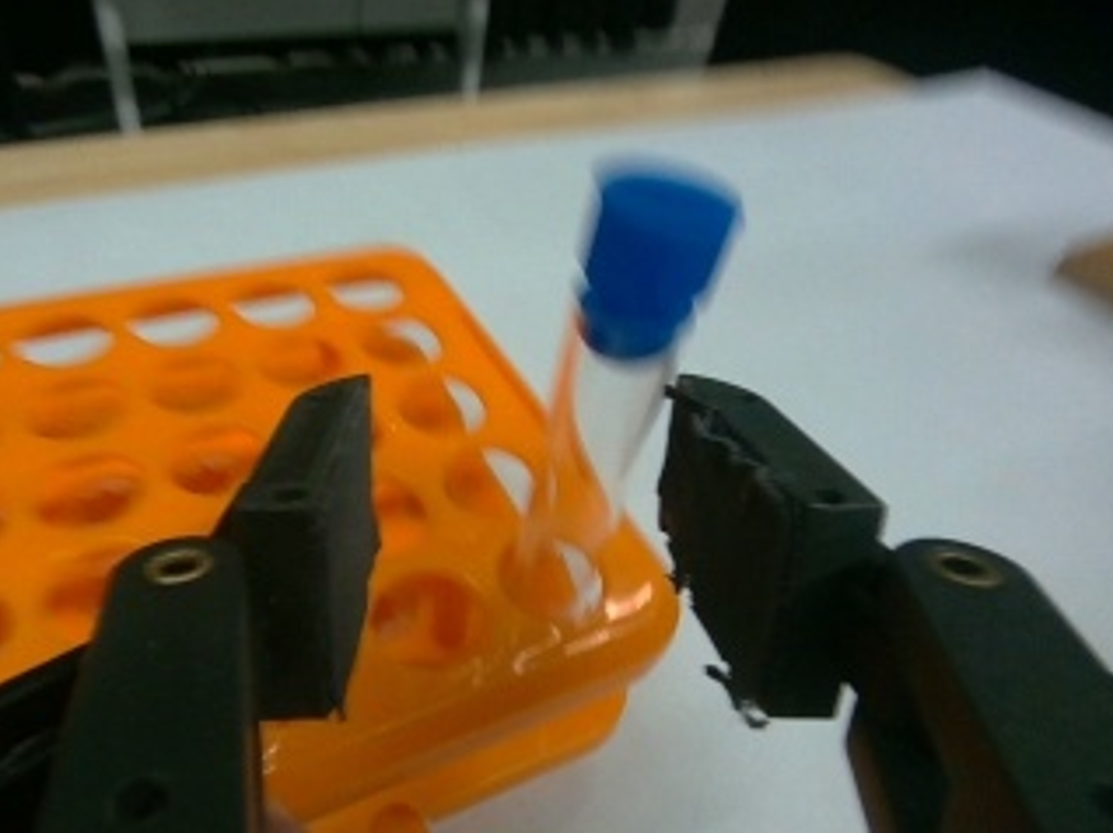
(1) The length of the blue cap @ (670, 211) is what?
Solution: 2.1 cm.
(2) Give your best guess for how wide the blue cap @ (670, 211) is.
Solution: 1.3 cm.
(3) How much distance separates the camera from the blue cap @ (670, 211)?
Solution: 8.1 cm.
